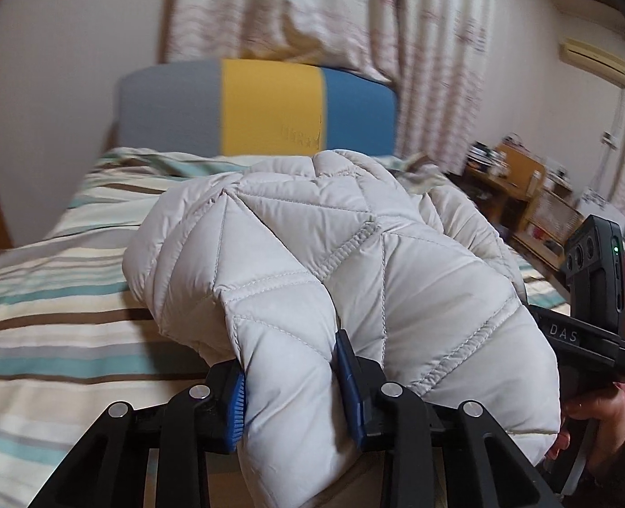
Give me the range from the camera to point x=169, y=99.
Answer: 29 inches
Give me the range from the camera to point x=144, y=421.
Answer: 2 inches
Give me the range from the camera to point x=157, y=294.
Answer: 5 inches
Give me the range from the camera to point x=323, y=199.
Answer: 6 inches
